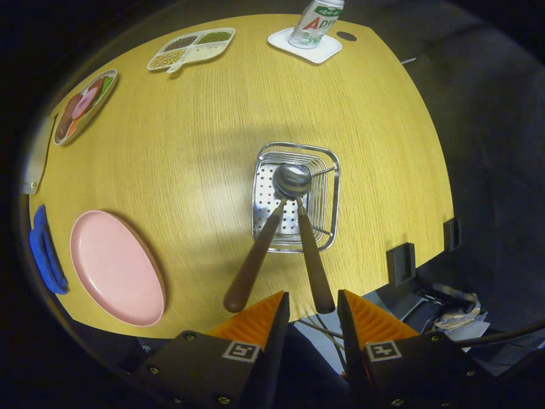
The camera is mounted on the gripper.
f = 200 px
Q: Where in the image can you see a spoon?
A: column 270, row 227
Q: Which one is deeper in the image, the light wood-grain table at column 184, row 140 or the surface at column 389, row 351?
A: the light wood-grain table at column 184, row 140
